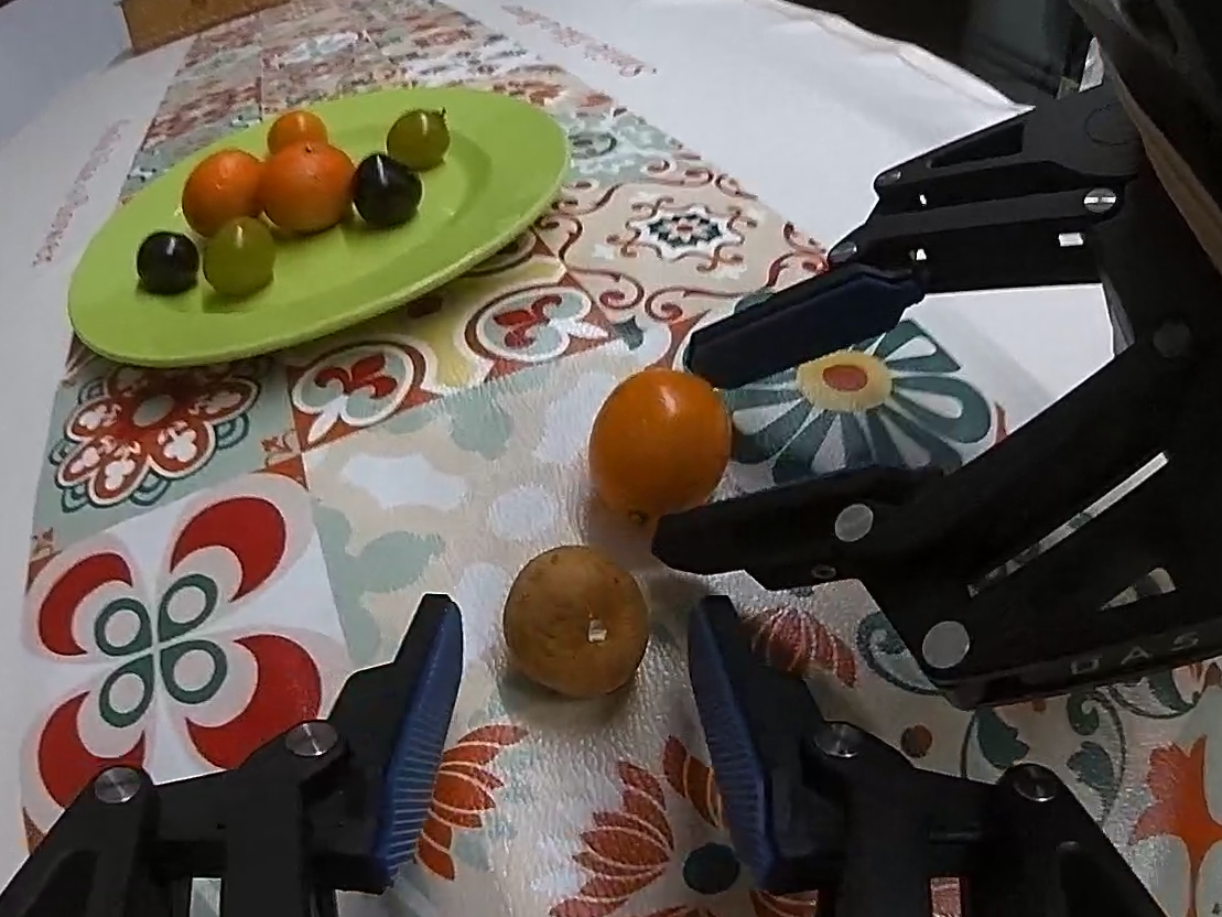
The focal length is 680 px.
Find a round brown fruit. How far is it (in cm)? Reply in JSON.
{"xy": [572, 614], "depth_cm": 11.8}
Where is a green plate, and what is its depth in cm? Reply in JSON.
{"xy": [499, 176], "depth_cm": 25.1}
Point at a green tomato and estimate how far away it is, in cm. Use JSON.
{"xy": [241, 256], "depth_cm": 21.1}
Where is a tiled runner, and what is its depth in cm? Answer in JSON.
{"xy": [241, 535], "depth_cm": 16.0}
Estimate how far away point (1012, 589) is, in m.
0.075
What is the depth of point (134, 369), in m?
0.209
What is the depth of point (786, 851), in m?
0.063
